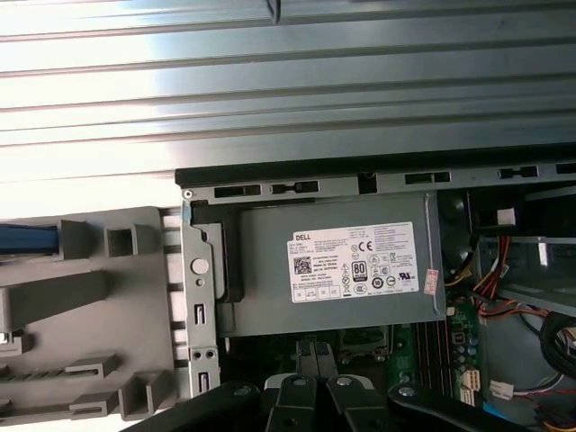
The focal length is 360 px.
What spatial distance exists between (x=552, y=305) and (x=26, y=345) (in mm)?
480

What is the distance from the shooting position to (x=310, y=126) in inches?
15.00

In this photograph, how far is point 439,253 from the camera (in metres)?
0.21

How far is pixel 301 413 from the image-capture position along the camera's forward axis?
9.1cm

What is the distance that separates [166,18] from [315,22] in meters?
0.16

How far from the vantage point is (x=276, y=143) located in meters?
0.38

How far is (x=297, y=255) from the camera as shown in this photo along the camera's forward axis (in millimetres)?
216

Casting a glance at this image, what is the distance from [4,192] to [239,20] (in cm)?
31.3

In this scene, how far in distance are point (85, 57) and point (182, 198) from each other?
28.7 centimetres

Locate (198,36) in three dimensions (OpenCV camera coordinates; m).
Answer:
(-0.097, -0.200, 0.384)

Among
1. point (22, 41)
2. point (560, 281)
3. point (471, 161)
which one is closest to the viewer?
point (471, 161)

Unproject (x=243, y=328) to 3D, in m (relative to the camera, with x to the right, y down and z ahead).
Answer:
(-0.027, 0.065, 0.214)

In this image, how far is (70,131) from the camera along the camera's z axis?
379mm

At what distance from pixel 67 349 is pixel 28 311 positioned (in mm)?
142

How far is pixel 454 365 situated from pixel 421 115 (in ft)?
0.85

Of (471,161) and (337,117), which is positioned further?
(337,117)

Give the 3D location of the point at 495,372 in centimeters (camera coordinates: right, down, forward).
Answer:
(21.6, 15.7, 36.6)

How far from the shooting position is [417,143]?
1.250ft

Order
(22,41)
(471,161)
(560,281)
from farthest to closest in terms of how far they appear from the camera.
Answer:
(22,41)
(560,281)
(471,161)

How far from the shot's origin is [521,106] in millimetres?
384

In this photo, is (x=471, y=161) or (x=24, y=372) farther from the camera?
(x=24, y=372)

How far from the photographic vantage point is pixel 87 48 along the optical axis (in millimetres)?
382
